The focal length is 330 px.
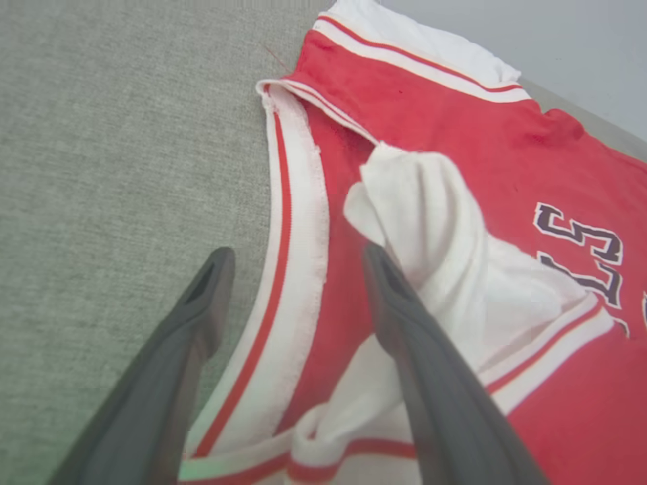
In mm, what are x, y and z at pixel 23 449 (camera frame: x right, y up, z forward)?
(-75, -52, 78)

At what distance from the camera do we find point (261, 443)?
9.6 cm

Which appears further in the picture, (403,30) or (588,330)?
(403,30)

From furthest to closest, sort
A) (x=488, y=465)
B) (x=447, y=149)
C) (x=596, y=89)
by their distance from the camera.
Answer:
(x=596, y=89) → (x=447, y=149) → (x=488, y=465)

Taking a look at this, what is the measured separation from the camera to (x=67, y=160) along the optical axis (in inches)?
4.42

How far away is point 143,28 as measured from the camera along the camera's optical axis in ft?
0.51

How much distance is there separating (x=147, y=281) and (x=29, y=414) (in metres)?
0.04

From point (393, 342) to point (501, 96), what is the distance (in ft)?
0.73

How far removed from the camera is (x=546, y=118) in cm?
23.1

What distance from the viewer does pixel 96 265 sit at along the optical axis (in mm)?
102

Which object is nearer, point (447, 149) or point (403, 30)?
point (447, 149)

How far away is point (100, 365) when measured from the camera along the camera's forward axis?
0.09 metres

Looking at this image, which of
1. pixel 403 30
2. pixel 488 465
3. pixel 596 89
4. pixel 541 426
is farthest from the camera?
pixel 596 89

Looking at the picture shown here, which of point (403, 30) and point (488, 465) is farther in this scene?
point (403, 30)

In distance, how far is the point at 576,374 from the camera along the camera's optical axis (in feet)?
0.45

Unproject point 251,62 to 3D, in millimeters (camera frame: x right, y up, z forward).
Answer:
(-39, 96, 171)

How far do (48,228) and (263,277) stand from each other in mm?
71

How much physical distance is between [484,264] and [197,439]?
0.10 metres

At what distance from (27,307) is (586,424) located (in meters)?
0.20

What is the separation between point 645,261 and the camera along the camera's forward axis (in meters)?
0.21

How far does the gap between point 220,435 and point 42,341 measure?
0.185 feet

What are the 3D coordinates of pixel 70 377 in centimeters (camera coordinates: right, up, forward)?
(-6.9, -3.7, 8.8)

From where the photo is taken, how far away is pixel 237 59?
168mm
